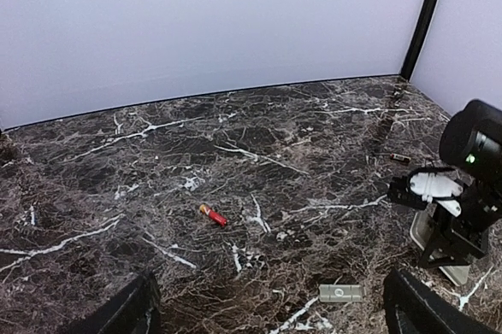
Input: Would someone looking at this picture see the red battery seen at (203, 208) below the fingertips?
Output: No
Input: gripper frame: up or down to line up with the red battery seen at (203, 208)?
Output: Down
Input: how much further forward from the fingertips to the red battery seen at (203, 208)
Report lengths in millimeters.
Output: Approximately 255 millimeters
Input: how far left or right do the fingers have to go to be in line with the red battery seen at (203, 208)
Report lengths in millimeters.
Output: Left: 91 millimeters
